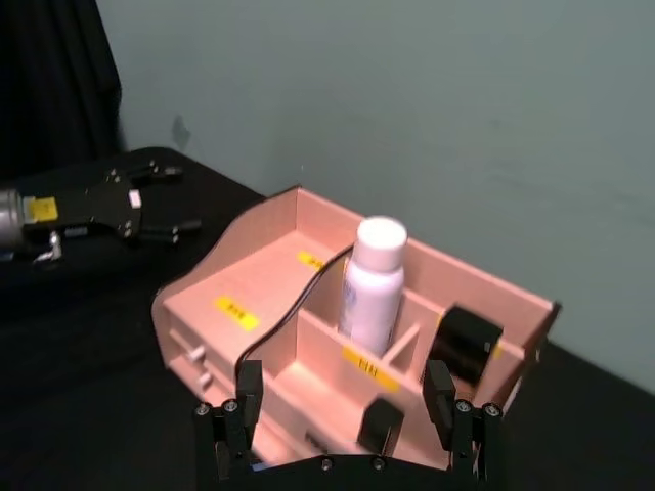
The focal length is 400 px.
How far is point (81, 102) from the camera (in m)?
0.876
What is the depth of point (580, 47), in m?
0.350
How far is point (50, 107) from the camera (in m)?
0.855
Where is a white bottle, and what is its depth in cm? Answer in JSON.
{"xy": [374, 281], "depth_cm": 27.9}
